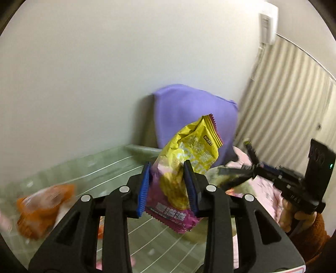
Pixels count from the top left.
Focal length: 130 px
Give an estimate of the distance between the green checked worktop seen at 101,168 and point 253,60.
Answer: 189.6 cm
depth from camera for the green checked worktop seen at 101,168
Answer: 28.3 cm
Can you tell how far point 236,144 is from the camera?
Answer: 192.1 cm
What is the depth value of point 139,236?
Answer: 24.1 cm
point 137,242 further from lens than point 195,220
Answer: Yep
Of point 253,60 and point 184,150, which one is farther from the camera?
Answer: Point 253,60
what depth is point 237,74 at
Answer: 90.5 cm
